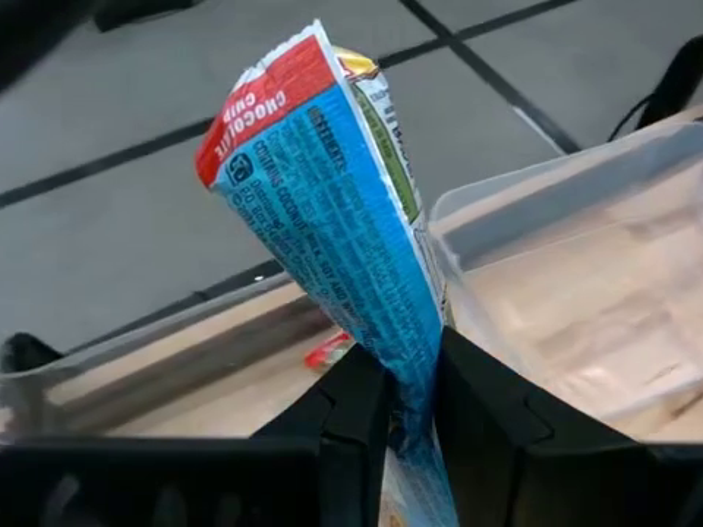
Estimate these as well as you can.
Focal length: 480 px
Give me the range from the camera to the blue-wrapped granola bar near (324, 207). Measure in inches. 3.1 in
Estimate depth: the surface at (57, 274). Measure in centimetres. 134.4 cm
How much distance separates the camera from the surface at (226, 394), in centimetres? 29.2 cm
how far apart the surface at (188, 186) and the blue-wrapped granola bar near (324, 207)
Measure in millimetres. 1529 mm
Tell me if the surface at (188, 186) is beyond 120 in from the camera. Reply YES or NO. NO
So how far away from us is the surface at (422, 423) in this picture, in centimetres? 9.1 cm
